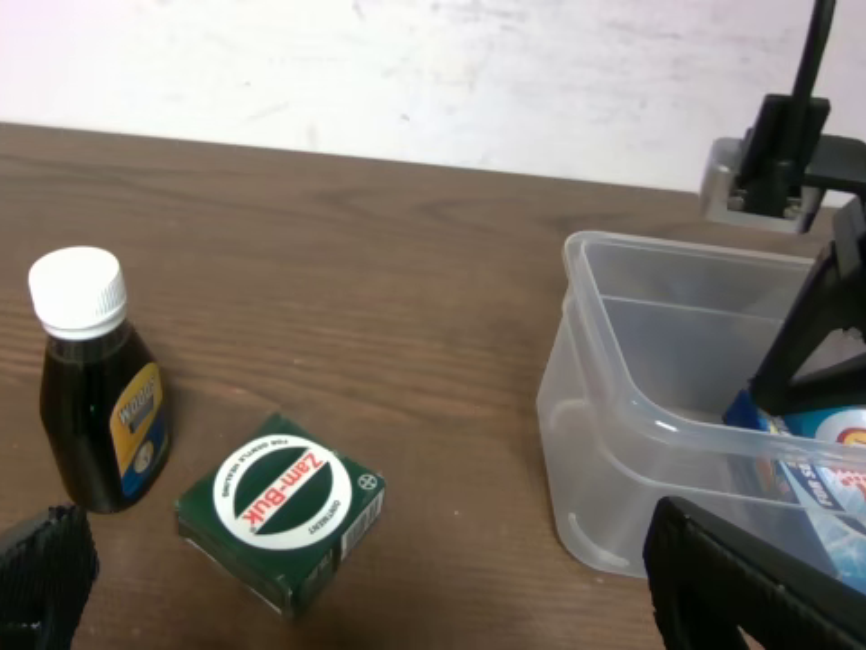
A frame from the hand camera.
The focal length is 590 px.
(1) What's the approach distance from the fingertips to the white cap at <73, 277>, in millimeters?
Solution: Still 117mm.
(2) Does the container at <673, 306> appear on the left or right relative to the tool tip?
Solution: right
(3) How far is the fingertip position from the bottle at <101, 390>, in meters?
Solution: The bottle at <101, 390> is 0.152m away.
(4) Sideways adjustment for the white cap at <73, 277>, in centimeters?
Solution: Close to 9.7cm to the left.
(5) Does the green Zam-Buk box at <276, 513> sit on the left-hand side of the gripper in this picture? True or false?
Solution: true
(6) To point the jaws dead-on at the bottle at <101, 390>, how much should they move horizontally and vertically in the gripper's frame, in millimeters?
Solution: To center the bottle at <101, 390> on the tool axis, the gripper moves 93mm to the left and 44mm down.
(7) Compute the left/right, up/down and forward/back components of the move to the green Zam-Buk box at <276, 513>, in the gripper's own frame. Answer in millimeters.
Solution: You'd move 31mm to the left, 95mm down and 104mm forward.
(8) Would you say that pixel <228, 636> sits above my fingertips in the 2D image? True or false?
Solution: False.
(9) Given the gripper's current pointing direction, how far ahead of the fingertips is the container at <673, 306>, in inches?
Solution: That'd be 8.2in.
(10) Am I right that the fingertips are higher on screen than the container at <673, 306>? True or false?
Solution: False.
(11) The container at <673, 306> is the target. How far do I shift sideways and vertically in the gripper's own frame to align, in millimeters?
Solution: The in-plane displacement from the gripper axis to the container at <673, 306> amounts to 166mm to the right and 52mm down.
